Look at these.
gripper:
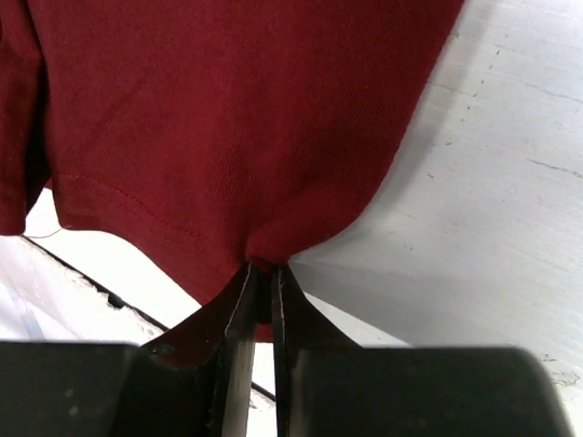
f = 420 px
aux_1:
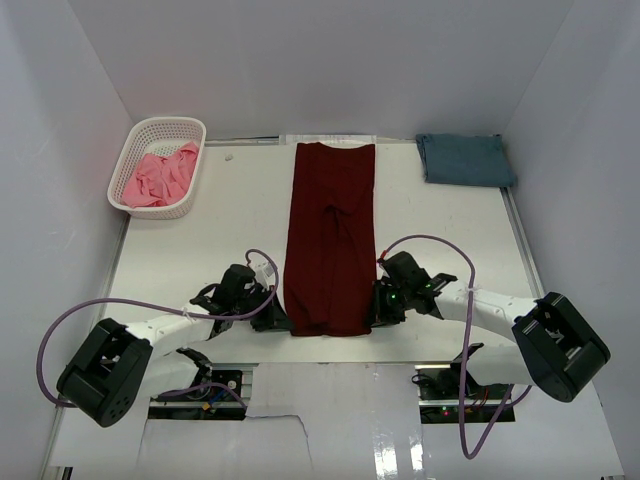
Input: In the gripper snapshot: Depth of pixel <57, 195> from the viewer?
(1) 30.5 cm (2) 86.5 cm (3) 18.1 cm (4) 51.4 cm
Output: 3
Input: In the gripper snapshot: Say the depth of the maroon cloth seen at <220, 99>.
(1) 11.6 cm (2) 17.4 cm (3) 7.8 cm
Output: 1
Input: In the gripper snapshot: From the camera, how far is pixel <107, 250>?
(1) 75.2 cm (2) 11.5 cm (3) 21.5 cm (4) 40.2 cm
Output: 3
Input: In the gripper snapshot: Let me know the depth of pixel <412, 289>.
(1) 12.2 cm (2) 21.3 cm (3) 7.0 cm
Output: 1
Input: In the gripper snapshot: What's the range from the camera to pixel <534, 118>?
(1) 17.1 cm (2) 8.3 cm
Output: 2
